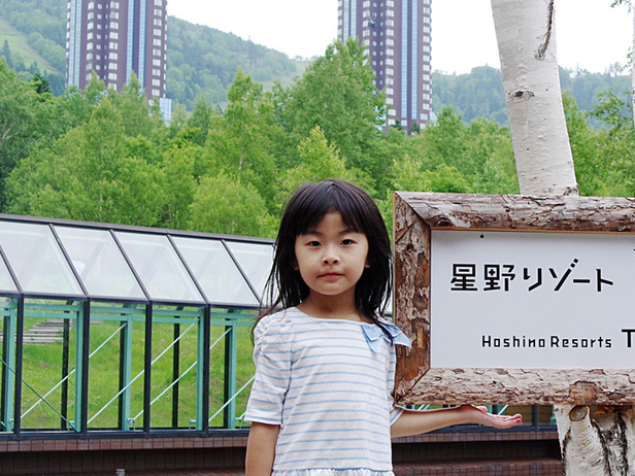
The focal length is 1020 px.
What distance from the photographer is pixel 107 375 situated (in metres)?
14.8

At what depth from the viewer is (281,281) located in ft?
7.82

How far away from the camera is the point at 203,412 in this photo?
13258mm

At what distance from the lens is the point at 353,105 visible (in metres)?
32.7

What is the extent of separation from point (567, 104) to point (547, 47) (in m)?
22.9

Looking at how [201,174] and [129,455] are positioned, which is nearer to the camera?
[129,455]

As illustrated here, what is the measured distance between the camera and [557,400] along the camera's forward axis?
6.70 feet

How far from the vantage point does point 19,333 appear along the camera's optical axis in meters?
12.2

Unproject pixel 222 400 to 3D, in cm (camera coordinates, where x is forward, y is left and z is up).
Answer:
(1415, 129, -222)

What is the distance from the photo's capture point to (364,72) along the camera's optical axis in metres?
33.1

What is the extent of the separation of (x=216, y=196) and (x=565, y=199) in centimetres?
2267

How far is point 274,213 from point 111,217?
4.46m

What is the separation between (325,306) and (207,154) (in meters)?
27.2

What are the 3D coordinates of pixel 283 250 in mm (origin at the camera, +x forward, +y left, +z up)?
(2325, 75, -29)

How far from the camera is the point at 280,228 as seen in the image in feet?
7.93

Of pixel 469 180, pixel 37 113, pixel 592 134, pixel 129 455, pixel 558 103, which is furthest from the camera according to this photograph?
pixel 37 113

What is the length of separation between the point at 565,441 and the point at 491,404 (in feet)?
1.80

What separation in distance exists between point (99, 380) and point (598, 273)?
522 inches

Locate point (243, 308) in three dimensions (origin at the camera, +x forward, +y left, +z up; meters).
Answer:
(13.86, 0.98, -0.95)

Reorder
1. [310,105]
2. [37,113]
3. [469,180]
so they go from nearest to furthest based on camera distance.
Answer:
[469,180]
[310,105]
[37,113]

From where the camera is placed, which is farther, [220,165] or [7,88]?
[7,88]

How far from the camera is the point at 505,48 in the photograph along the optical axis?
2708 millimetres

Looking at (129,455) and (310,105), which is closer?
(129,455)
